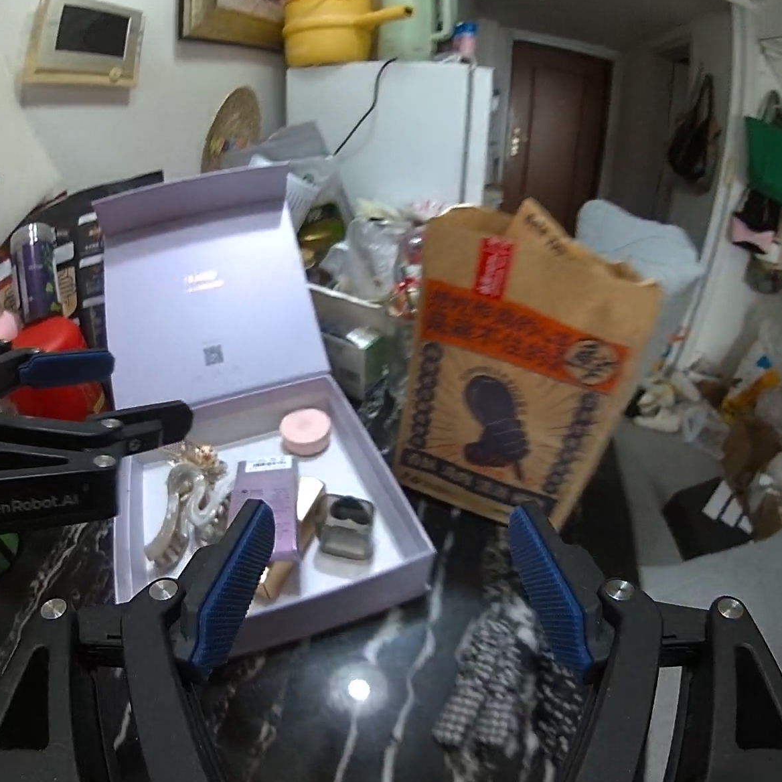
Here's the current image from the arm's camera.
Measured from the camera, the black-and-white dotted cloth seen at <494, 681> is 209 mm away.
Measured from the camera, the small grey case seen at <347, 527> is 292 mm away.
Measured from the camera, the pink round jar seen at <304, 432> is 394 mm away.
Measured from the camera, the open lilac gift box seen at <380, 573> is 246 mm away.
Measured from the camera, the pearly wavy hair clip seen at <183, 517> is 299 mm away.
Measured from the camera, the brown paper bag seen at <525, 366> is 260 mm away.
